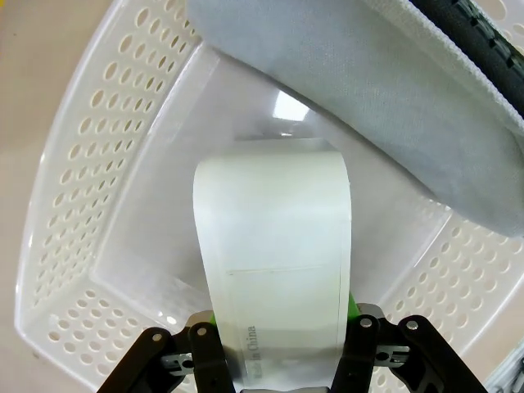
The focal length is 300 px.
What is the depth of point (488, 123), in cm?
8.0
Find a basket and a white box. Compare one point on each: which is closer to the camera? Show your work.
Basket: at (86, 173), depth ≈ 12.6 cm
White box: at (270, 238), depth ≈ 8.5 cm
Depths: 8.5 < 12.6
Closer: white box
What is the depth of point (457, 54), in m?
0.063
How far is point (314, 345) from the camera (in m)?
0.097
